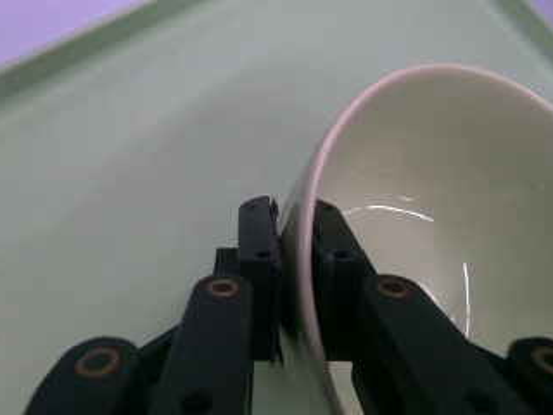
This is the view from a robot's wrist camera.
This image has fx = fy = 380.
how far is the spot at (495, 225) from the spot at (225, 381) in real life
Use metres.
0.129 m
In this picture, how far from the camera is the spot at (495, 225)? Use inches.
5.7 in
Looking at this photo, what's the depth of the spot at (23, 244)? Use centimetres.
11.4 cm
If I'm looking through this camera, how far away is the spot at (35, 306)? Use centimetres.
11.1 cm
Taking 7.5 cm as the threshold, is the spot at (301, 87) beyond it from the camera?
yes
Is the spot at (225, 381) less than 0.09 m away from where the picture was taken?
yes
